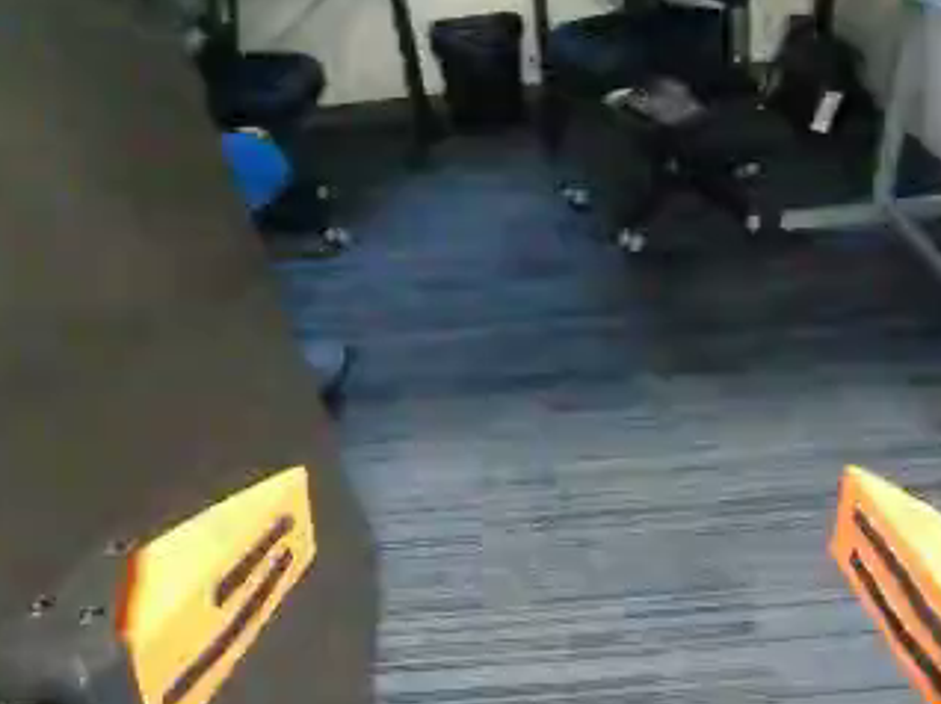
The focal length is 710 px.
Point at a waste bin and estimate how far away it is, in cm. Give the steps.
Location: (480, 48)
Edge pixels: (476, 16), (476, 128)
Span in the image = 128 - 16 = 112 px
Real span ≈ 43.1 cm
Depth = focal length · real span / span in the image = 710 · 43.1 / 112 = 273.2 cm
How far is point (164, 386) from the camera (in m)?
0.625
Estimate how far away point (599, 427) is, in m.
1.482
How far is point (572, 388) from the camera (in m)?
1.589
